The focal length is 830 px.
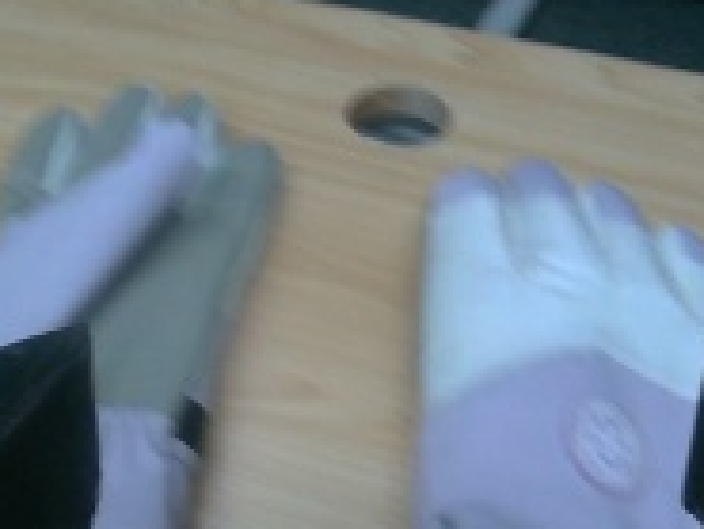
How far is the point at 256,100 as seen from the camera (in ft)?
1.364

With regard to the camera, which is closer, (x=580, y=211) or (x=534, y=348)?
(x=534, y=348)

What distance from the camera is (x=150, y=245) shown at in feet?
1.018

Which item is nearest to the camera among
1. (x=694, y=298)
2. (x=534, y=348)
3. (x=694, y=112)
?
(x=534, y=348)

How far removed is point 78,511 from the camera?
0.083 meters

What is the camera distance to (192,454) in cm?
25.3

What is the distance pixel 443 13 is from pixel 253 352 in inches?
59.08

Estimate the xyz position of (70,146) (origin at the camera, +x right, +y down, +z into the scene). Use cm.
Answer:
(-12.0, -5.0, 35.2)

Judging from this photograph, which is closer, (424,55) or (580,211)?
(580,211)

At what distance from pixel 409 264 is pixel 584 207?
0.070 metres

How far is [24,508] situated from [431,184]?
312 mm

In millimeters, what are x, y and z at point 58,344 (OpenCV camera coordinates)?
(-31, 8, 84)

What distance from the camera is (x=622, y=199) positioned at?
32.0cm

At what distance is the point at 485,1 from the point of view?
1.725 metres

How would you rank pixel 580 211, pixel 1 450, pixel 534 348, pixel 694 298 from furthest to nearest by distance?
pixel 580 211 → pixel 694 298 → pixel 534 348 → pixel 1 450

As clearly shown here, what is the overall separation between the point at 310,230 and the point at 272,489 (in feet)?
0.403

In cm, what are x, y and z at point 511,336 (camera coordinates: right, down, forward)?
(5.0, 2.3, 26.1)

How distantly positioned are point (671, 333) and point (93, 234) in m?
0.195

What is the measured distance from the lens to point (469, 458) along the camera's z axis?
0.234 meters

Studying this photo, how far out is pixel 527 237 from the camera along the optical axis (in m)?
0.293

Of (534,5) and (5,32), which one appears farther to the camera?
(534,5)

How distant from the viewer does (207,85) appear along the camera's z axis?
0.424 m

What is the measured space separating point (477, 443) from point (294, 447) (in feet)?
0.222
